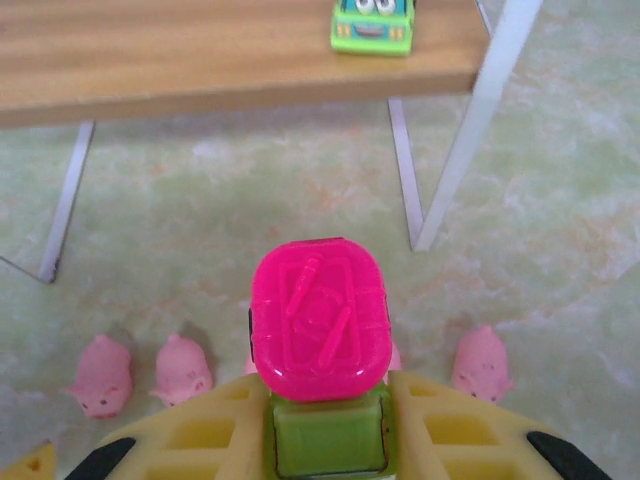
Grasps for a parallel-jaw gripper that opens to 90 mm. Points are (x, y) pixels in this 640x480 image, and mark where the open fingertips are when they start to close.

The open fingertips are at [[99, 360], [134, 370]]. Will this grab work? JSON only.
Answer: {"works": false, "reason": "too_narrow"}

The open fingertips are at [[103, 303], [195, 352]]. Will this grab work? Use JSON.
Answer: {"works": false, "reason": "misses"}

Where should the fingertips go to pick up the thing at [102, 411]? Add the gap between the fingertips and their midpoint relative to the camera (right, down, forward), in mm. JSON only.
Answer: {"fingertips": [[74, 371], [150, 387]], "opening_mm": 54, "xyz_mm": [-138, 90, 251]}

